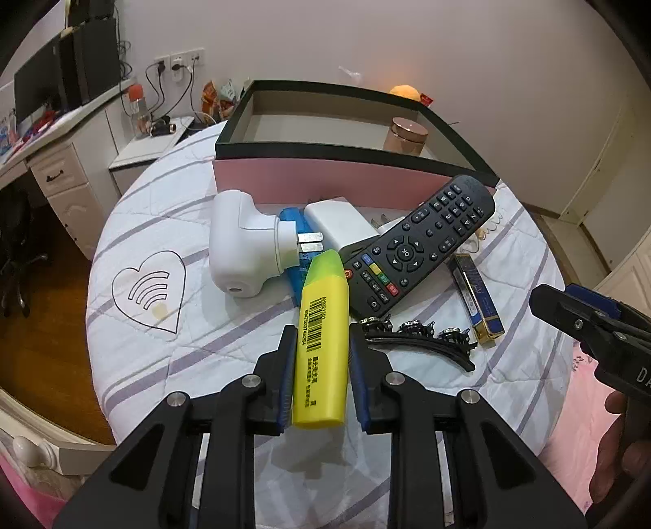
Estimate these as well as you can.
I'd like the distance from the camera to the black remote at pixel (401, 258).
Roughly 16cm

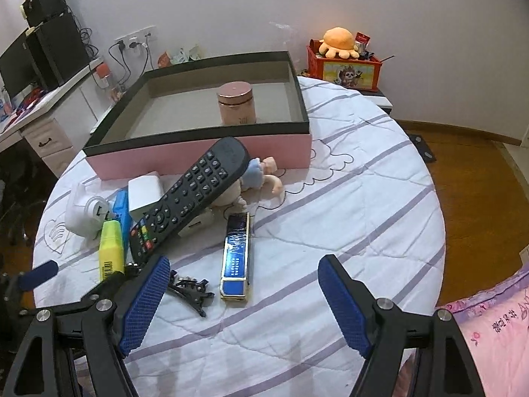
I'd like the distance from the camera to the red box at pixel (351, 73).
Roughly 87cm

